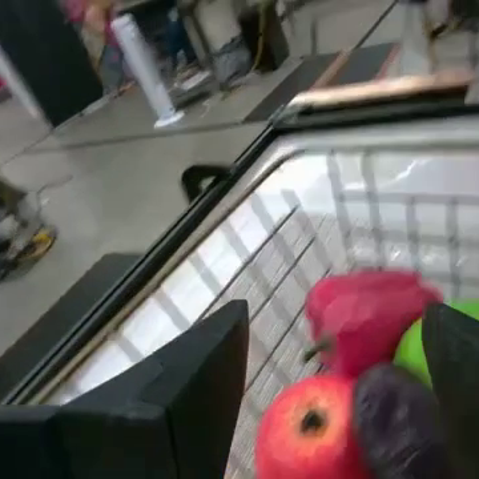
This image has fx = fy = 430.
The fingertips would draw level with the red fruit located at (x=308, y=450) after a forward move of 4.7 centimeters.
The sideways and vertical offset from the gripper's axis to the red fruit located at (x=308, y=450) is 0.6 centimeters to the left and 9.1 centimeters down.
